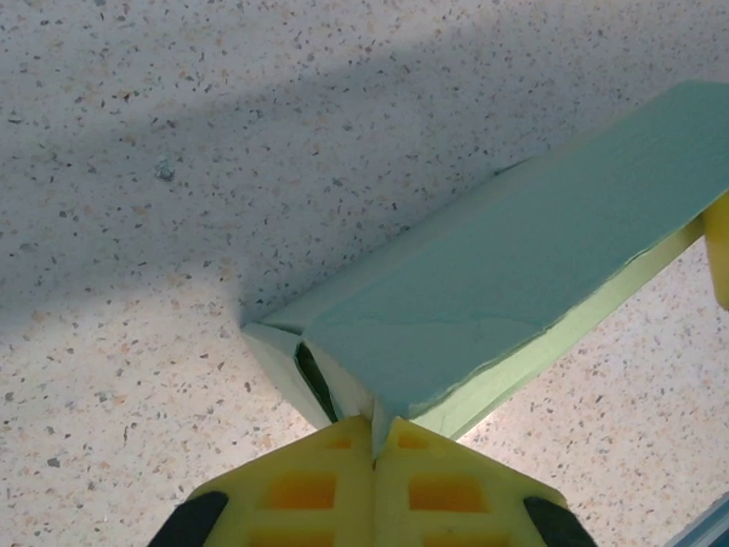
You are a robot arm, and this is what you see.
Q: camera-to-spot at pixel x=119, y=129 minus camera-to-box at x=514, y=271 in mm? Leave out the unit.
A: 84
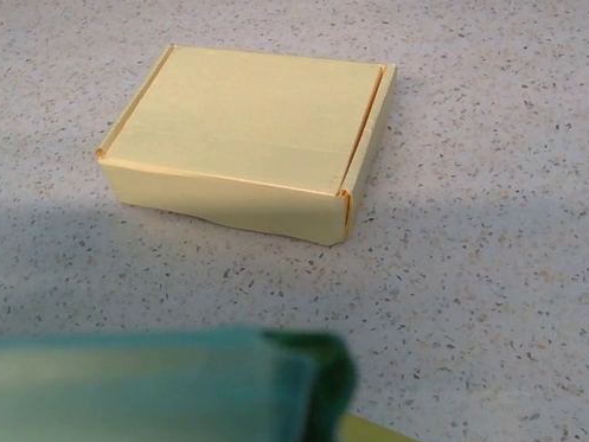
Q: camera-to-spot at pixel x=56, y=8 minus camera-to-spot at pixel x=526, y=300 in mm? Leave out the unit.
A: 218
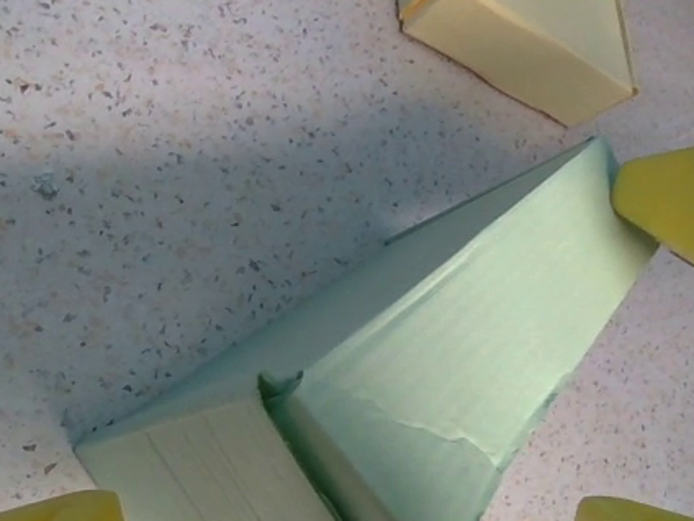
Q: camera-to-spot at pixel x=25, y=112 minus camera-to-green paper box at x=421, y=376 in mm? Leave out the unit.
A: 75
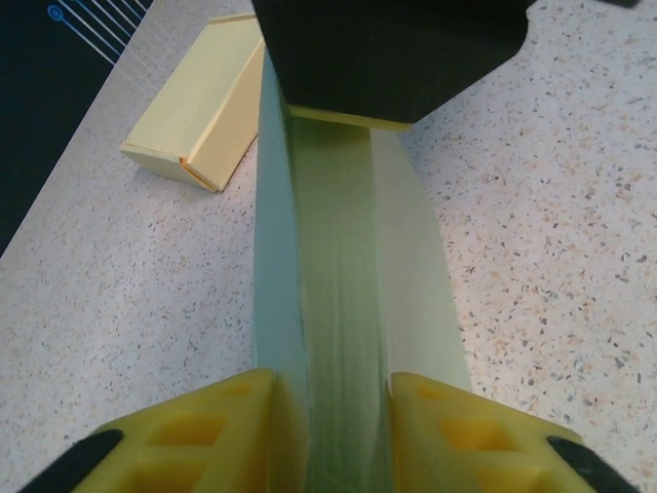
Q: camera-to-spot at pixel x=205, y=154 minus camera-to-spot at pixel x=537, y=146 in mm? Leave out the unit.
A: 87
